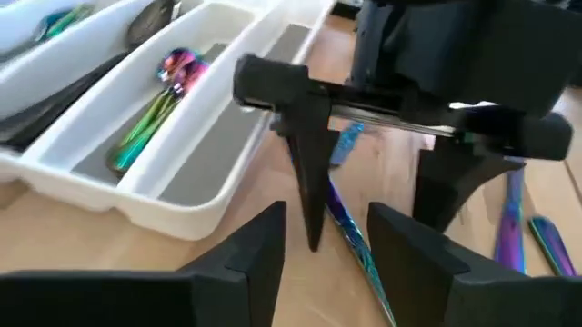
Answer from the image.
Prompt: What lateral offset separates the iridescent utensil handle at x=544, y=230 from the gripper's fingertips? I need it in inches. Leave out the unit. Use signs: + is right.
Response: 7.1

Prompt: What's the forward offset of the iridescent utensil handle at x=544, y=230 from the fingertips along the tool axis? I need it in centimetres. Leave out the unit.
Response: 9.7

